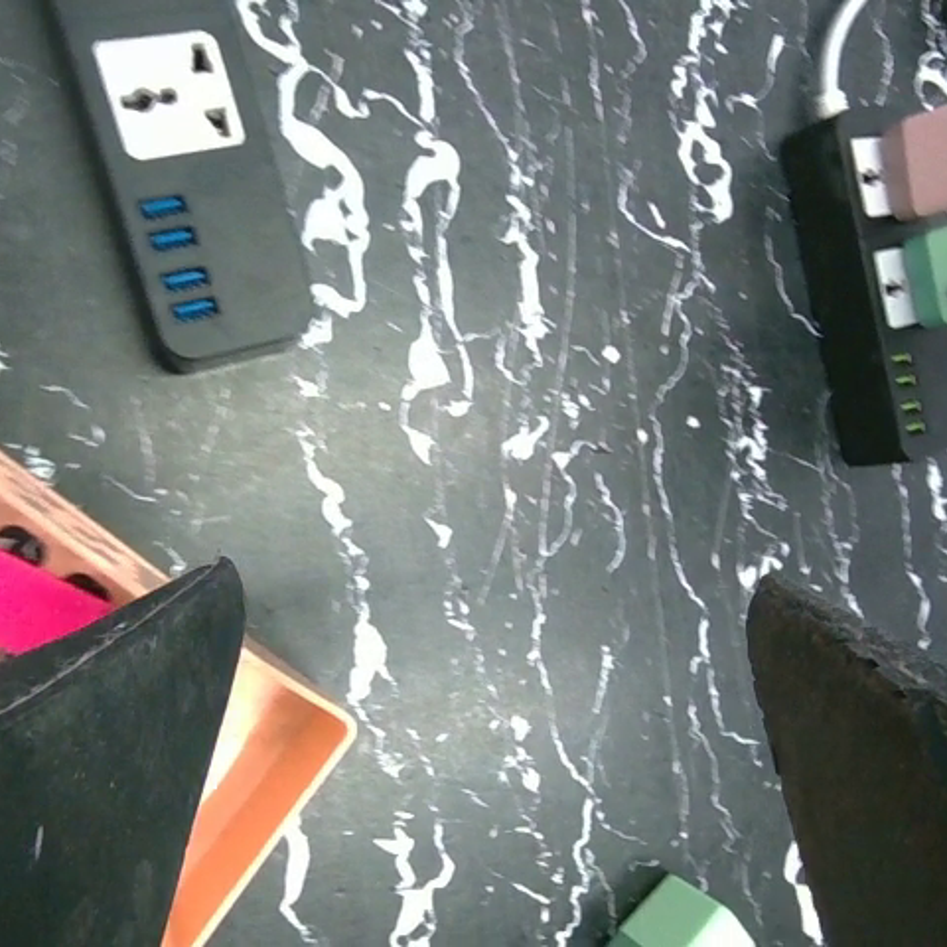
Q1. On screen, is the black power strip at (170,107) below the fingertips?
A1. No.

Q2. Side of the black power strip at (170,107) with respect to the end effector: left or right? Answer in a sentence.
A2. To bring the tool in line with the black power strip at (170,107), nudge it left.

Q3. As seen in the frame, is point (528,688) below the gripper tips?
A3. Yes.

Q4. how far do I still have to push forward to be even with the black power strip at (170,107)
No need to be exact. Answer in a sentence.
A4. In the pointing direction, the distance still to close between the jaws and the black power strip at (170,107) is 7 inches.

